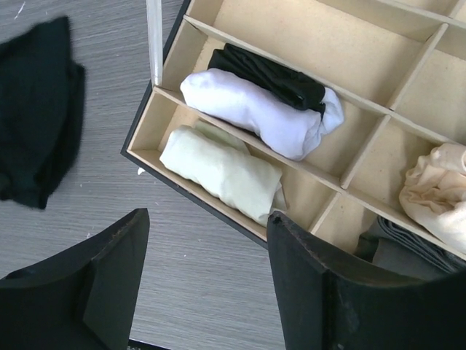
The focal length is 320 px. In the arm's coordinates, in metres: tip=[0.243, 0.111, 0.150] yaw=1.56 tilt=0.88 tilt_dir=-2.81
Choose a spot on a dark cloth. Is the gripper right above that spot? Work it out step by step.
Dark cloth: at (14, 82)
Where the gripper would land: (252, 196)
Gap right in the image ≈ -0.285 m
Gap up in the image ≈ 0.116 m
Image right, in the arm's axes = (cos(yaw), sin(yaw)) = (cos(1.56), sin(1.56)) = (0.011, 1.000)
Image up, in the arm's axes = (-sin(yaw), cos(yaw)) = (-1.000, 0.011)
Move = gap right × image right + gap up × image up = -0.285 × (0.011, 1.000) + 0.116 × (-1.000, 0.011) = (-0.119, -0.284) m
Goal = tip + move = (0.243, 0.111) + (-0.119, -0.284) = (0.124, -0.173) m
Distance to move = √((-0.119)² + (-0.284)²) = 0.308 m
Lined up (within 0.02 m)? 0.308 ≥ 0.02, so no
